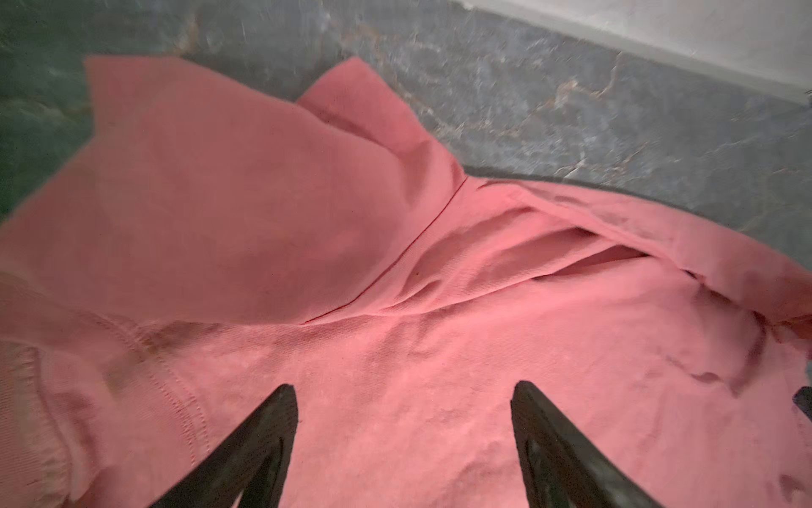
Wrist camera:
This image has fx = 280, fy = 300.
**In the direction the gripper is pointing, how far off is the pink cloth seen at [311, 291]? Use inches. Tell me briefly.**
About 3 inches, forward only.

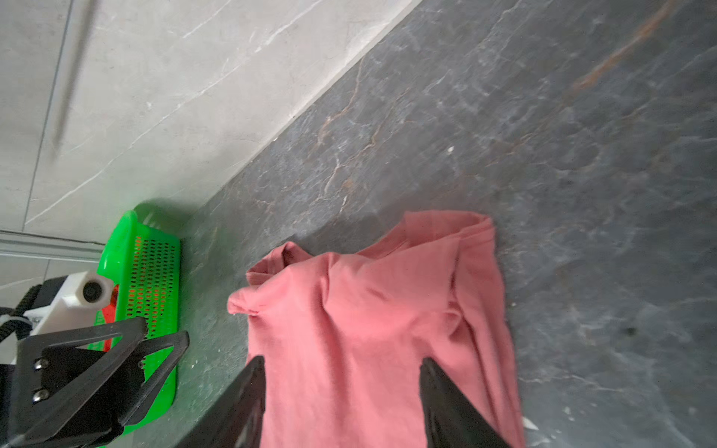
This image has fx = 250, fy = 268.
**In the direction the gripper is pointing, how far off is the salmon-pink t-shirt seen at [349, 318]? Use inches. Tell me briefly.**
About 4 inches, forward only.

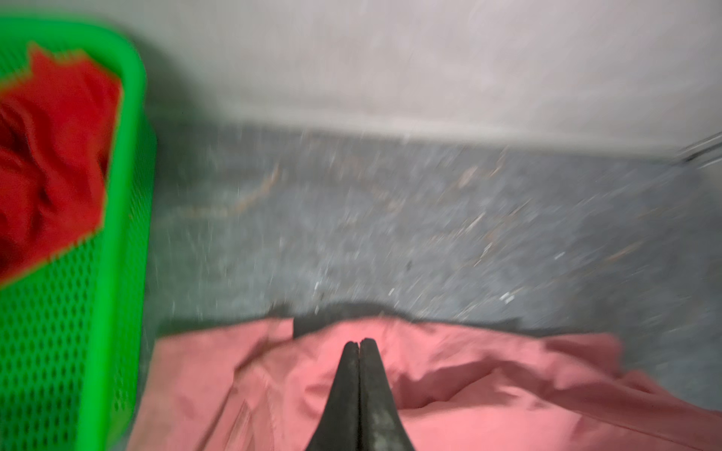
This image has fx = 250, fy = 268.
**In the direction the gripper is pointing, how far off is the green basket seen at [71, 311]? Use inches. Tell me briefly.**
About 4 inches, forward only.

